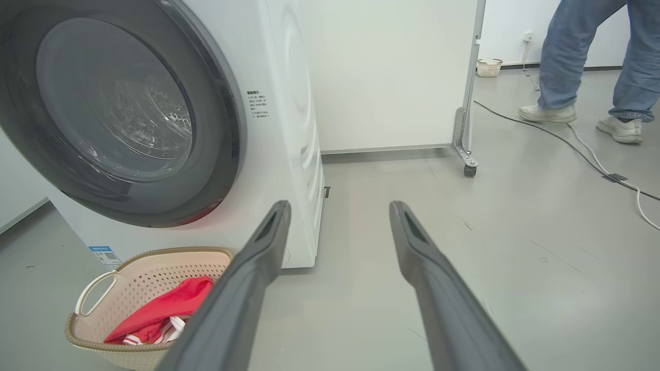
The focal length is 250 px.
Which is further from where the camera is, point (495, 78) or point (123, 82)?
point (495, 78)

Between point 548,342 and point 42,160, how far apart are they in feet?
3.233

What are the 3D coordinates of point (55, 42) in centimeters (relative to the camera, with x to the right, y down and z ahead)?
(-44.6, -23.5, 39.1)

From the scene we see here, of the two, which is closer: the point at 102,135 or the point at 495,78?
the point at 102,135

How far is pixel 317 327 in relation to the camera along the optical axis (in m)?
0.504

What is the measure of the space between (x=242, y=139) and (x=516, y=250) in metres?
0.670

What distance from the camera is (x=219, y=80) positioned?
363 millimetres

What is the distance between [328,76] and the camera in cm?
90.8

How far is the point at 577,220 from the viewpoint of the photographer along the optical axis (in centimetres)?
65.9

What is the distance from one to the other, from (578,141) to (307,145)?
1.189m

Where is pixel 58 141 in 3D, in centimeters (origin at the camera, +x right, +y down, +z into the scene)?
(-50.4, -8.1, 45.7)

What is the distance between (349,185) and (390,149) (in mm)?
256

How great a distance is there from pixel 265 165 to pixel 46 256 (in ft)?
3.017

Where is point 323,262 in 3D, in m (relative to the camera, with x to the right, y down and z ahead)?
(-0.010, 0.198, 0.649)

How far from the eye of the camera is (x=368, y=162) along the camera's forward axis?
1079 millimetres

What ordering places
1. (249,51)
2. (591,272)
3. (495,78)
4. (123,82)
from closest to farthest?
(249,51) < (123,82) < (591,272) < (495,78)

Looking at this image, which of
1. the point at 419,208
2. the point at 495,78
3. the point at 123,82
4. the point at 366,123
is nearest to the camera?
the point at 123,82

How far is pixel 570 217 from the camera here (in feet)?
2.206

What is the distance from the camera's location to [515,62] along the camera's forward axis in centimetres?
225.5

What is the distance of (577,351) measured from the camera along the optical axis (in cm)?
40.2

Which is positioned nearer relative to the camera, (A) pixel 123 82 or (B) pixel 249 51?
(B) pixel 249 51

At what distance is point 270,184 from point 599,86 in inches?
92.86

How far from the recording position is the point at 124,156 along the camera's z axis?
19.52 inches
